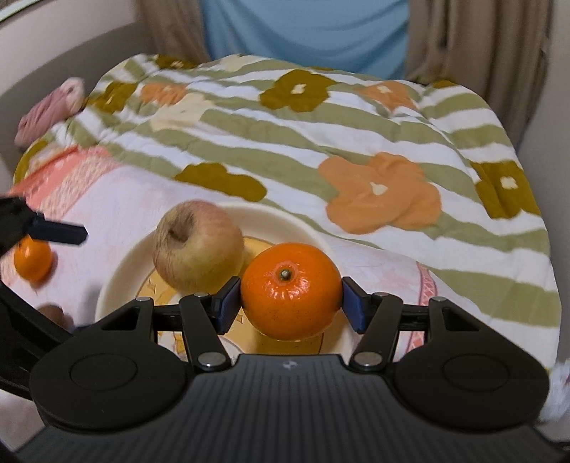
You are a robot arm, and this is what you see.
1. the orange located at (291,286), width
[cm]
5 cm
